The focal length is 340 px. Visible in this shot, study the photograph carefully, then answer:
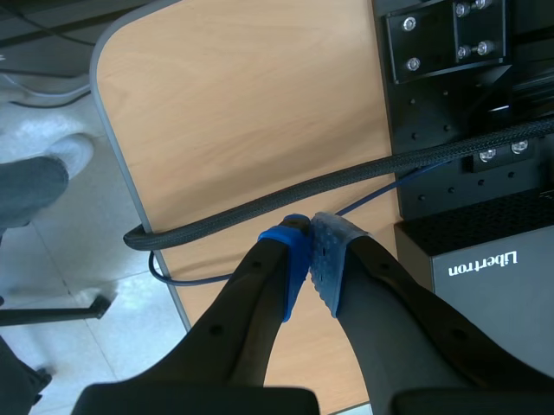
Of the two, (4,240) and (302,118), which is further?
(4,240)

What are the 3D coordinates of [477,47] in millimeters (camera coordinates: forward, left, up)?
(249, -146, 123)

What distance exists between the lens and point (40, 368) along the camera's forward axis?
1279 mm

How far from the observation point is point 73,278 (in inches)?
46.42

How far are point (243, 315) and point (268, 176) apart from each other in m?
0.25

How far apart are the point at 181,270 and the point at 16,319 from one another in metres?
1.05

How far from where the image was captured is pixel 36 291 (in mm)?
1186

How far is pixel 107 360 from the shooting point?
1.29 m

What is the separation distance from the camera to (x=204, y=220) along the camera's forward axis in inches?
11.72

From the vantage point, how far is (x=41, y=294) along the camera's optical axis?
1.19 meters

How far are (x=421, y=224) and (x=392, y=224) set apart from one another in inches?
1.12

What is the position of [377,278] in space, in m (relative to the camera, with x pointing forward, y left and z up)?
(0.085, -0.024, -0.016)

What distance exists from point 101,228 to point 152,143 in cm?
96.7

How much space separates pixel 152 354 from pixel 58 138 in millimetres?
841

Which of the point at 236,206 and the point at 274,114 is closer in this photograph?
the point at 274,114

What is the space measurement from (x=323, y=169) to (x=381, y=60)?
105 mm

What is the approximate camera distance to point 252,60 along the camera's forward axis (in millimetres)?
283

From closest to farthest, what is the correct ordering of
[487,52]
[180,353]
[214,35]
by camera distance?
[180,353] < [487,52] < [214,35]

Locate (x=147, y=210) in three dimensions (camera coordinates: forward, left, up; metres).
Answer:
(0.319, 0.124, 0.004)

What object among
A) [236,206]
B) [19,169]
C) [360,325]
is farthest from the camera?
[19,169]

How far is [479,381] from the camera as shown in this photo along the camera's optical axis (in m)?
0.06

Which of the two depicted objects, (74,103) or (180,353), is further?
(74,103)

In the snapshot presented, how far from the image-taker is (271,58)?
283mm
